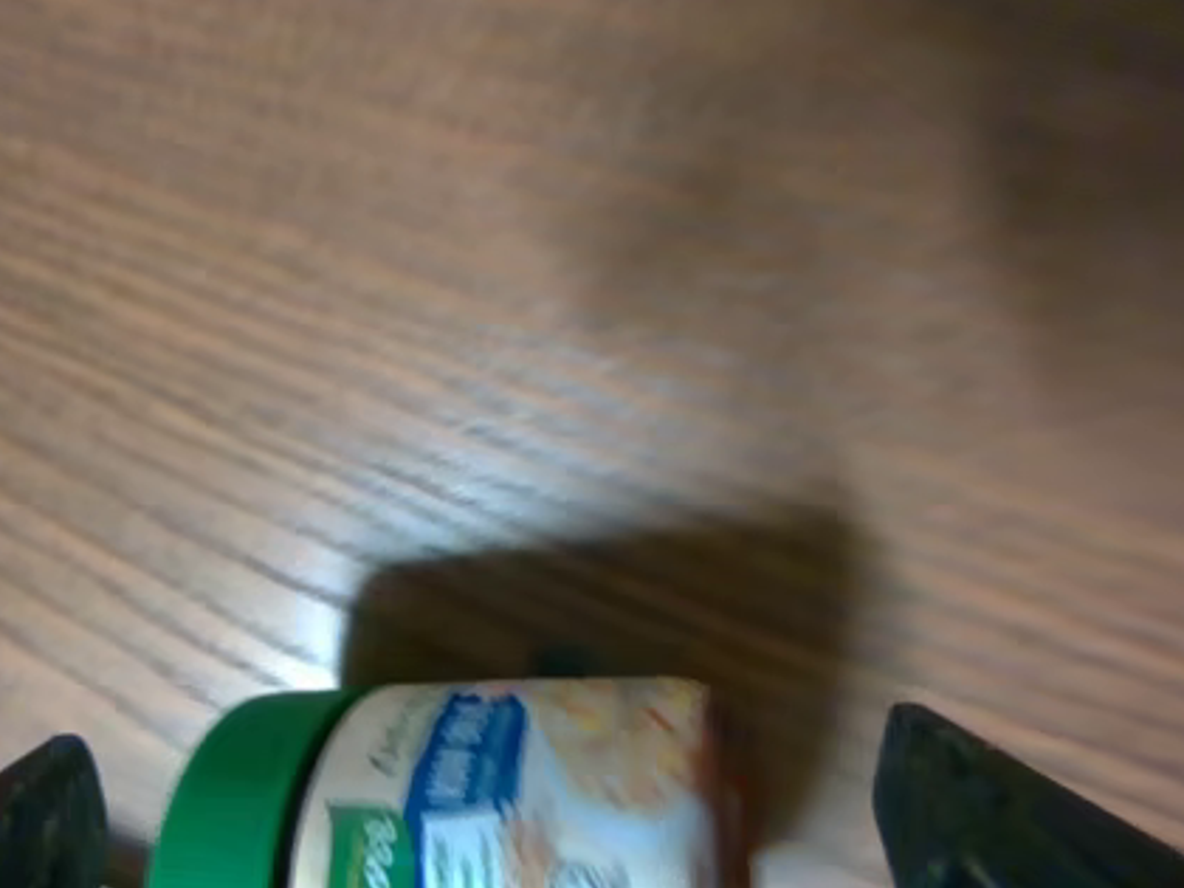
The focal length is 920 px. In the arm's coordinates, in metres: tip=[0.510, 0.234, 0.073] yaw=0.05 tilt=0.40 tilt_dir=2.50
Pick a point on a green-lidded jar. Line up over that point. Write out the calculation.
Green-lidded jar: at (455, 833)
Where the gripper would land: (602, 584)
Error right in the image: about -0.010 m
Error up in the image: about -0.021 m
Image right, in the arm's axes = (cos(yaw), sin(yaw)) = (cos(0.05), sin(0.05)) = (0.999, 0.050)
Image up, in the arm's axes = (-sin(yaw), cos(yaw)) = (-0.050, 0.999)
Move = error right * image right + error up * image up = -0.010 * (0.999, 0.050) + (-0.021) * (-0.050, 0.999) = (-0.009, -0.021) m
Target = tip + move = (0.510, 0.234) + (-0.009, -0.021) = (0.501, 0.213) m
Distance to move = sqrt((-0.009)^2 + (-0.021)^2) = 0.023 m
Lined up before moving (within 0.02 m)? 0.023 >= 0.02, so no
